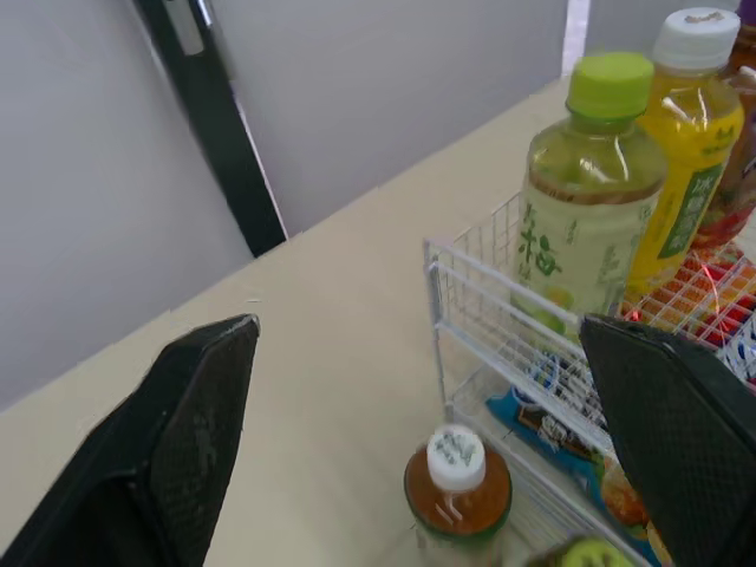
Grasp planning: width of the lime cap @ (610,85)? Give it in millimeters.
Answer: 29 millimetres
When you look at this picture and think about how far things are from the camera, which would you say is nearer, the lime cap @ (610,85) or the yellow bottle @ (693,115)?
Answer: The lime cap
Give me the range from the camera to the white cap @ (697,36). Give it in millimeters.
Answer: 195 millimetres
